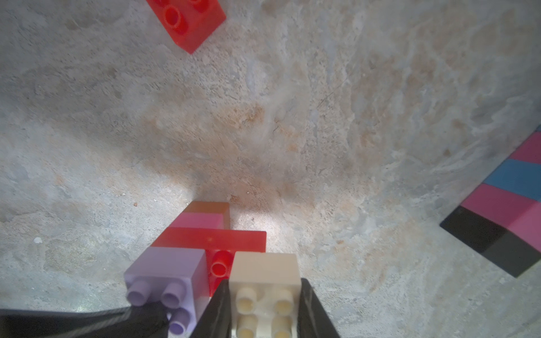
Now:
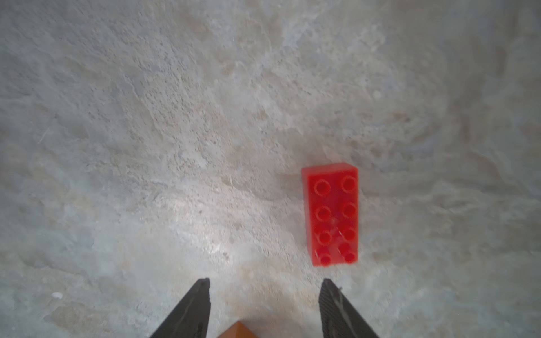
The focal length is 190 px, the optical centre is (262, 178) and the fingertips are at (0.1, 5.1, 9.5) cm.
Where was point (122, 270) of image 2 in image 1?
[61, 187]
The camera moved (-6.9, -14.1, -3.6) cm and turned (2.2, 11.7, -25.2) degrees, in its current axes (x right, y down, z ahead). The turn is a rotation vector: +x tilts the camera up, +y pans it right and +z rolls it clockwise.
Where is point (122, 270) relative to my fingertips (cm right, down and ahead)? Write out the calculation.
In image 1: (61, 187)
Lens distortion: small
Corrected for the turn = (61, 187) rotated by (-2.2, -11.7, 25.2) degrees = (-22, 76)
Disparity in y = 76 − 270 = -194 px
Pixels from centre = 76 − 178 = -102 px
Depth = (focal length × move down − pixels from centre × move ahead) / disparity = (190 × (-14.1) − (-102) × (-3.6)) / (-194) = (-2679 − 367.2) / (-194) = -3046.2 / (-194) = 15.7 cm
Right of the camera ≈ -11.5 cm
Down from the camera ≈ 7.0 cm
From the fingertips = (right, down, depth) − fingertips = (-11.5, 7.0, 15.7) − (0.1, 5.1, 9.5) = (-11.6, 1.9, 6.2) cm
Between the fingers? no
